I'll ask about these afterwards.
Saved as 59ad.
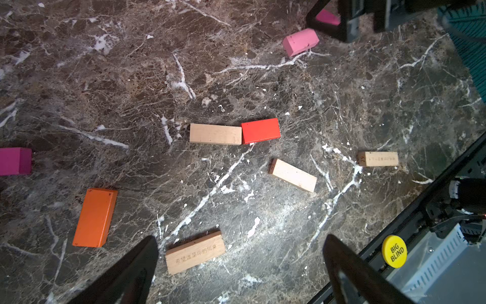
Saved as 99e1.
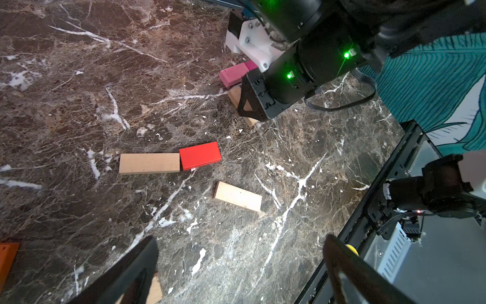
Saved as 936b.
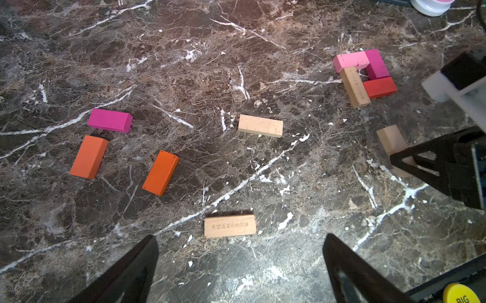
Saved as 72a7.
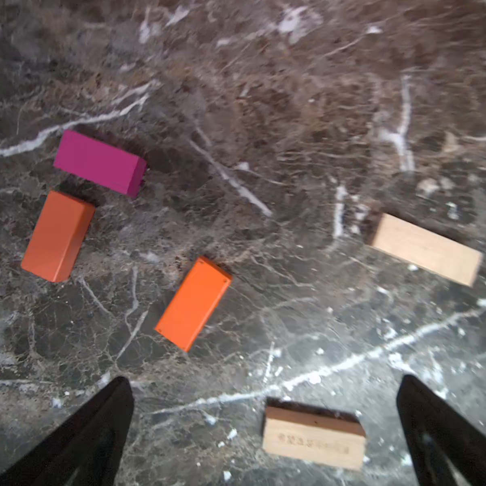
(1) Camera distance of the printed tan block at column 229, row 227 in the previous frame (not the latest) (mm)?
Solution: That's 246 mm.
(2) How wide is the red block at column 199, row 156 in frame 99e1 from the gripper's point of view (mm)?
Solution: 32 mm wide.
